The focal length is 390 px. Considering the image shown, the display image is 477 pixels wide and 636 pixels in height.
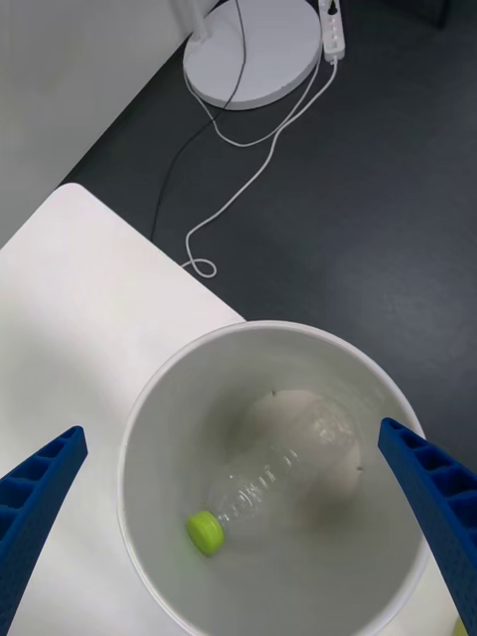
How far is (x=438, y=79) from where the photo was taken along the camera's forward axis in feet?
4.475

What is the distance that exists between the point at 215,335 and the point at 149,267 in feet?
1.086

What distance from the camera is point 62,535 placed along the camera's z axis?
0.503m

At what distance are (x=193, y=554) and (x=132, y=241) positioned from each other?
1.449 feet

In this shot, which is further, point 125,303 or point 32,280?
point 32,280

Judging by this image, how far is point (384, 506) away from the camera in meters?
0.309

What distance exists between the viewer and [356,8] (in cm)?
154.3

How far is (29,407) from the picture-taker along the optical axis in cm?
56.4

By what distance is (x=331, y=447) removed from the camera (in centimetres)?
43.9

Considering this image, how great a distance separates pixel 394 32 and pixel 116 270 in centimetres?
156.0

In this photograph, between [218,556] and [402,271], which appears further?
[402,271]

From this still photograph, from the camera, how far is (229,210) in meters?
1.407

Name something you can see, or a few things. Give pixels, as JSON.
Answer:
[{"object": "plastic bottle", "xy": [274, 487]}]

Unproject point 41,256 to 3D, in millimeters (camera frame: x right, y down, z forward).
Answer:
(-314, -105, 632)

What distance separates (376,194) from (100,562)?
125.9cm

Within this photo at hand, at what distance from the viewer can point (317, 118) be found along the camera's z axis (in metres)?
1.433

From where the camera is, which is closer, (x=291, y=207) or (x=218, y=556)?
(x=218, y=556)

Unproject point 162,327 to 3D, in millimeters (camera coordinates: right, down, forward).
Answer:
(-100, 8, 548)
